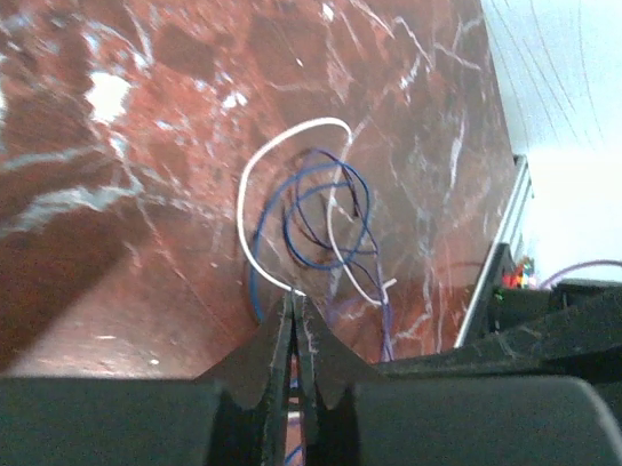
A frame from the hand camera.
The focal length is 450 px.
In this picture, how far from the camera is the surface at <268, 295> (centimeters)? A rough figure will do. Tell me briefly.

It's roughly 22 cm from the lens.

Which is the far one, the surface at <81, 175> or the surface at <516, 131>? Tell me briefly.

I'd go with the surface at <516, 131>.

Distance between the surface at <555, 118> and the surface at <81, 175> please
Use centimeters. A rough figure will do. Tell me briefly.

I get 65 cm.

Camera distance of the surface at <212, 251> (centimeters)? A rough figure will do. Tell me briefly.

It's 20 cm away.

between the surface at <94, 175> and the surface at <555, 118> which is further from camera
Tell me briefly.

That's the surface at <555, 118>.

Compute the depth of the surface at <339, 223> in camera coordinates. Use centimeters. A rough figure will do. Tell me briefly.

Estimated at 28 cm.

